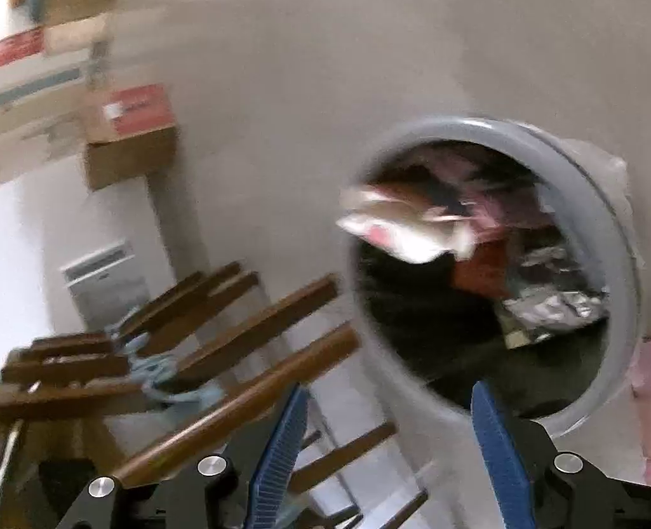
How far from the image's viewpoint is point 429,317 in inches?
13.65

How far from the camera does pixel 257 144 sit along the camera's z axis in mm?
882

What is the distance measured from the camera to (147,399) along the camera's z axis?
55.2cm

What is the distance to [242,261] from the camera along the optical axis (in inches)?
45.15

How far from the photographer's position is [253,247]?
1058 millimetres

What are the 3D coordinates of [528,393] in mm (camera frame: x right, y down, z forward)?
(161, 103, 269)

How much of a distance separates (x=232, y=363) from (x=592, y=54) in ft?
2.188

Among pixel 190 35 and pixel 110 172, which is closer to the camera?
pixel 190 35

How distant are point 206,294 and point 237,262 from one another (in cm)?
13.7

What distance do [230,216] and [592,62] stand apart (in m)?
0.986

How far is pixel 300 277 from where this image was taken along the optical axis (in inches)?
35.97

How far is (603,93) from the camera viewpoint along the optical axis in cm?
30.5

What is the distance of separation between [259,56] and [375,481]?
3.802 ft

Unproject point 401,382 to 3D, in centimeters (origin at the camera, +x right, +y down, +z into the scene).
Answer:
(6.7, 10.6, 33.1)

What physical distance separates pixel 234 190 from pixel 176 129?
0.487m

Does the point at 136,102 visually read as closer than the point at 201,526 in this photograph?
No

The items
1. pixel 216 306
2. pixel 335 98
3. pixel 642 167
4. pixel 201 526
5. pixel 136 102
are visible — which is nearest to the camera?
pixel 201 526

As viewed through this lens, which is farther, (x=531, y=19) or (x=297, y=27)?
(x=297, y=27)

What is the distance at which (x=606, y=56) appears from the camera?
0.936 feet

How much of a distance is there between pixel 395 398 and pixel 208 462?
0.767 metres

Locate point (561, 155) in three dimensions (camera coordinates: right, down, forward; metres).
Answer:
(0.122, -0.061, 0.173)

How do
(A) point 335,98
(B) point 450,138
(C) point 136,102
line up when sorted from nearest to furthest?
(B) point 450,138 → (A) point 335,98 → (C) point 136,102

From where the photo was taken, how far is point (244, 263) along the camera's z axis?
1.138m
